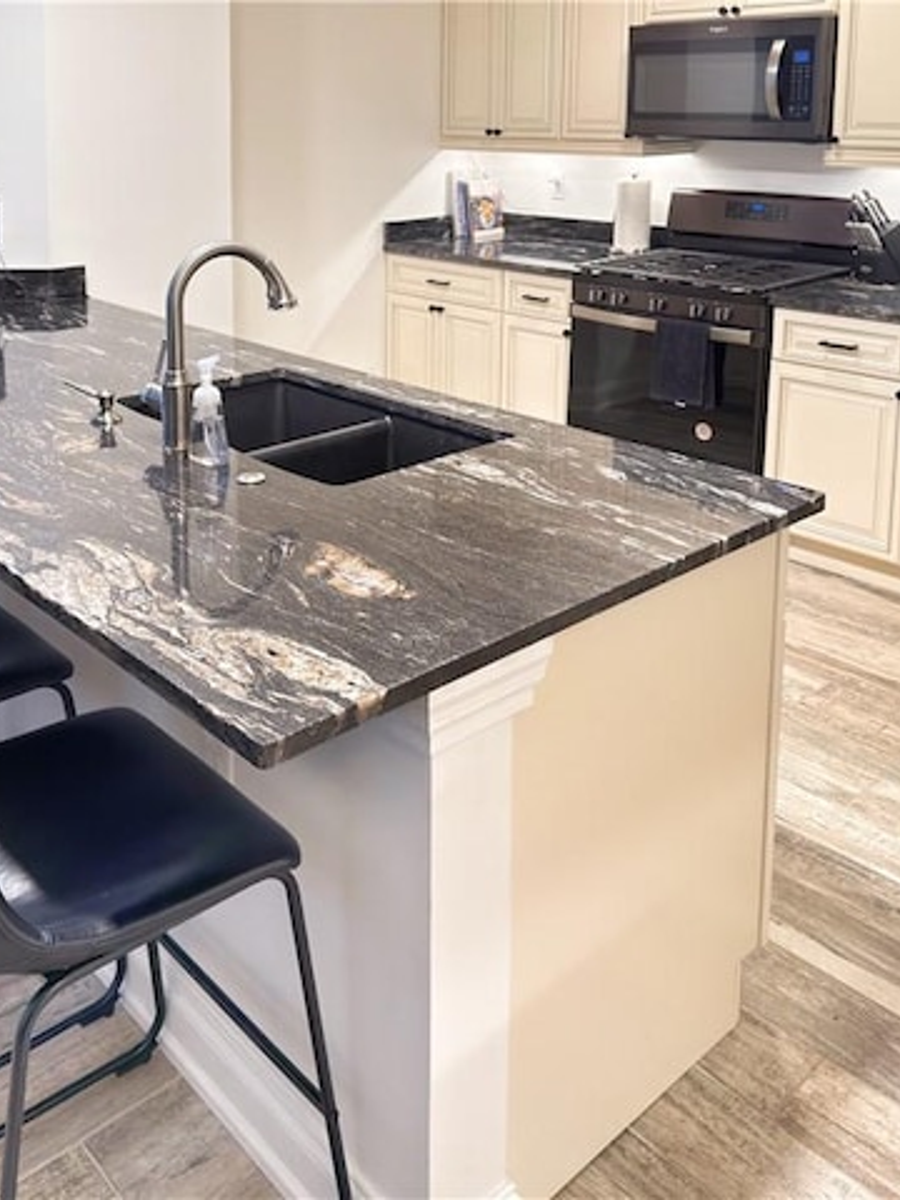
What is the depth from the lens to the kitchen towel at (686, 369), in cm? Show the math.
Edge pixels: (683, 320), (684, 408)
Physical size across the line of sight: about 30.9 cm
Size in pixels = sqrt((684 - 683)^2 + (408 - 320)^2) = 88 px
Focal length: about 1320 px
Distance from the camera = focal length * physical size / size in pixels = 1320 * 30.9 / 88 = 463.5 cm
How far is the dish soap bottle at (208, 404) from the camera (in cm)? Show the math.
Edge pixels: (210, 355), (210, 467)
Physical size across the line of sight: about 19.2 cm
Size in pixels = 467 - 355 = 112 px
Distance from the camera = focal length * physical size / size in pixels = 1320 * 19.2 / 112 = 226.3 cm
